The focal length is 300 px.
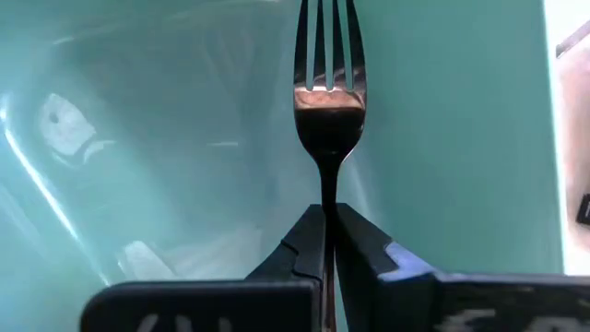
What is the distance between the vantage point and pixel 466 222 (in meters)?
0.110

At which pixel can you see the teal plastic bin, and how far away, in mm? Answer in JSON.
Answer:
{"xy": [139, 138], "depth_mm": 102}

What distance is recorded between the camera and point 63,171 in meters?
0.093

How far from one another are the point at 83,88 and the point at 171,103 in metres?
0.026

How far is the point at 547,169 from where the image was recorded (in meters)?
0.085

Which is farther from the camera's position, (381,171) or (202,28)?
(381,171)

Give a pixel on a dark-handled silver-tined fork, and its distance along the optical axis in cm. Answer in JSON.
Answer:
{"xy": [329, 88], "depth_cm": 9.5}

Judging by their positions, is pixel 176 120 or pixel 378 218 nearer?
pixel 176 120

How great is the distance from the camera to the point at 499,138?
0.301 ft

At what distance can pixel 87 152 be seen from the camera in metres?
0.096

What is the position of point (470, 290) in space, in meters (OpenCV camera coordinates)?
(0.020, 0.014, 0.034)

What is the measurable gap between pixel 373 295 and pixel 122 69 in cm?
10.0

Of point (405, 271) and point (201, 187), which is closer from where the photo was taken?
point (405, 271)

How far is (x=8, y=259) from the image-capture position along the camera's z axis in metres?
0.090

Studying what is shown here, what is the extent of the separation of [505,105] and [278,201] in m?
0.088

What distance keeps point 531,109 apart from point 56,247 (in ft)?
0.490

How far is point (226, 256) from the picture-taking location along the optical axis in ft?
0.399

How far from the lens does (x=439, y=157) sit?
11.0 cm

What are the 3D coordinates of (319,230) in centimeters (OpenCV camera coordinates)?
(0.5, 1.7, 8.1)
